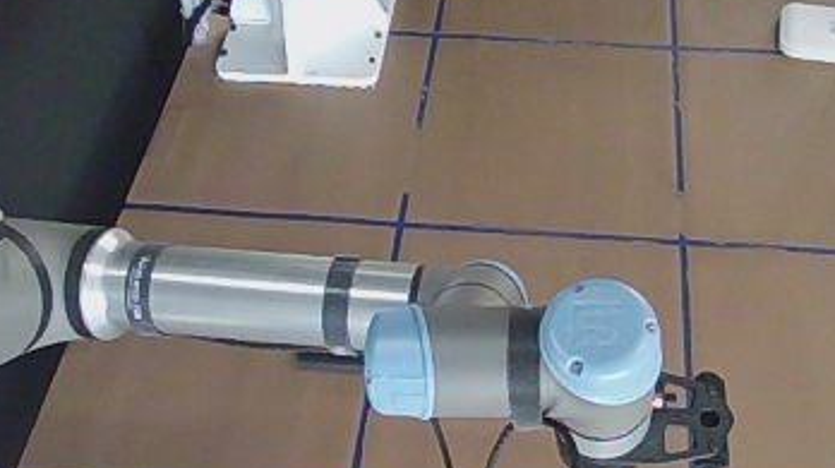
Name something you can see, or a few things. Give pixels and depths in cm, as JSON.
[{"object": "white pedestal column", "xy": [303, 10], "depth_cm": 138.1}, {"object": "white desk lamp", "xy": [814, 32], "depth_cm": 145.2}]
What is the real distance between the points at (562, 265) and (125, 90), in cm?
80.7
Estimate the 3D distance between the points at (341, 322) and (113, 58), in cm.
95.0
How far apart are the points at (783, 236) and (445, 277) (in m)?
0.691
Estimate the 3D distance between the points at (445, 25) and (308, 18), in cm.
23.2
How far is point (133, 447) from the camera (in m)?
1.066
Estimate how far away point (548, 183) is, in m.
1.299
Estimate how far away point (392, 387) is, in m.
0.576
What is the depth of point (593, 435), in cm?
61.6
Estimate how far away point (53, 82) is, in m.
1.238
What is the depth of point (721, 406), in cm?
67.8
